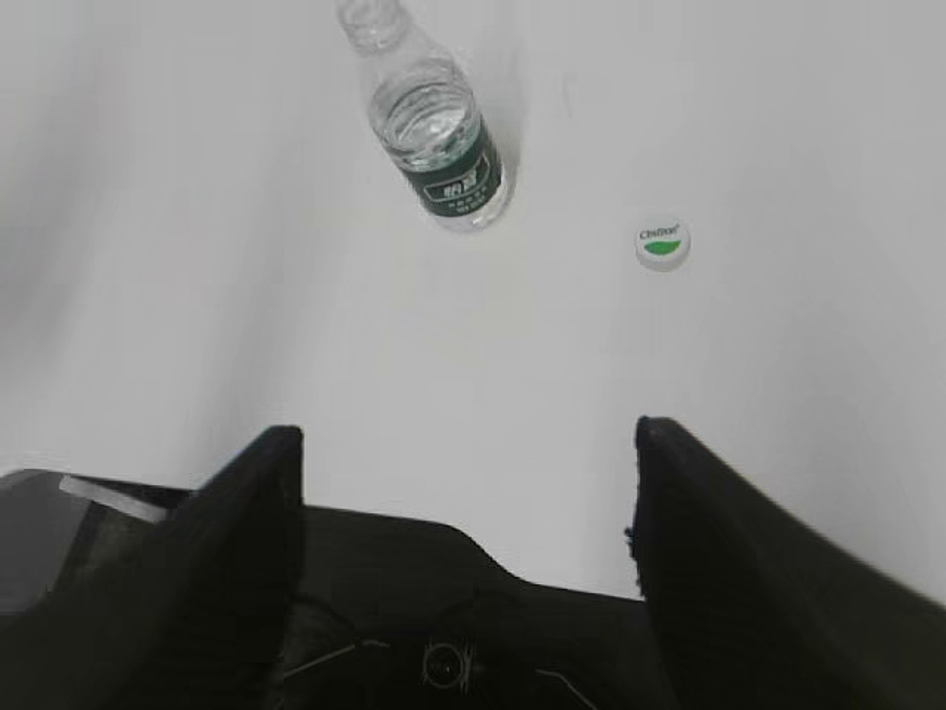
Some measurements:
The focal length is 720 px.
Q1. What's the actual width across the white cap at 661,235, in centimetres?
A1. 3.1 cm

